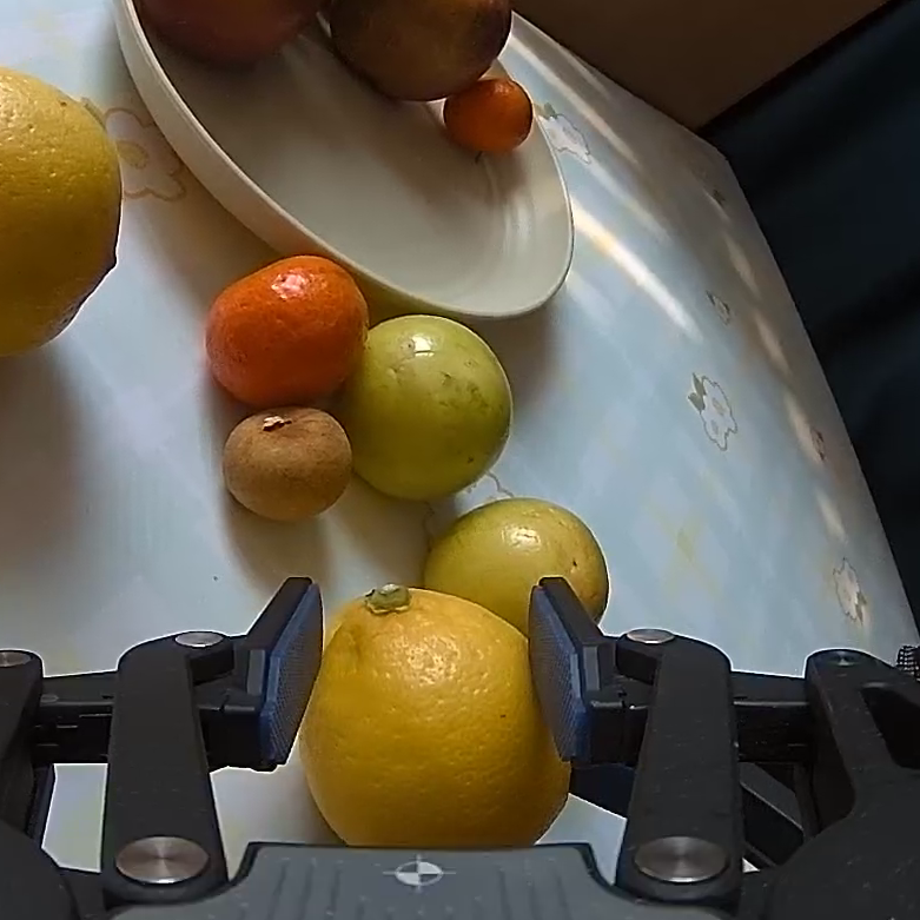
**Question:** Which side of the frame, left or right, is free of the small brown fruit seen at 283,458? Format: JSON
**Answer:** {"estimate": "right"}

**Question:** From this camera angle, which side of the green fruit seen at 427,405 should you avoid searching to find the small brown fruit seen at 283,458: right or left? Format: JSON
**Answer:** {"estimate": "right"}

